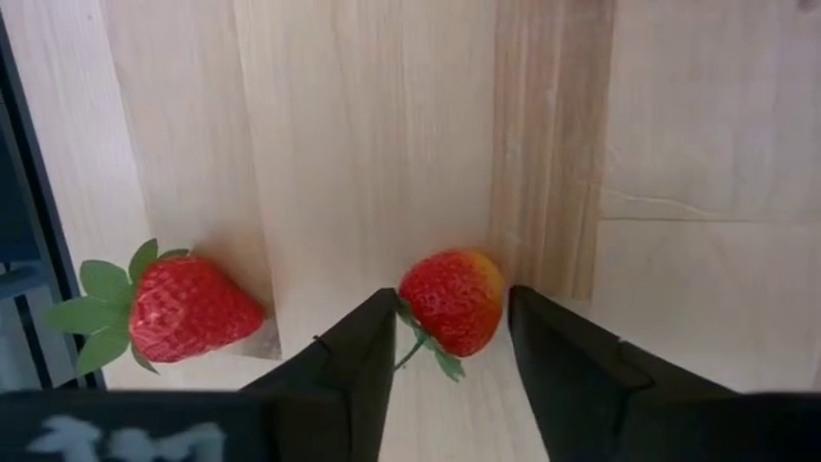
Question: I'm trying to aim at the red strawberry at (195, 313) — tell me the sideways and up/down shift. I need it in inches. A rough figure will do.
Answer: left: 3 inches and down: 0 inches

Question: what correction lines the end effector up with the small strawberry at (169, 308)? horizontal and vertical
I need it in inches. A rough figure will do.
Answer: left: 3 inches and down: 0 inches

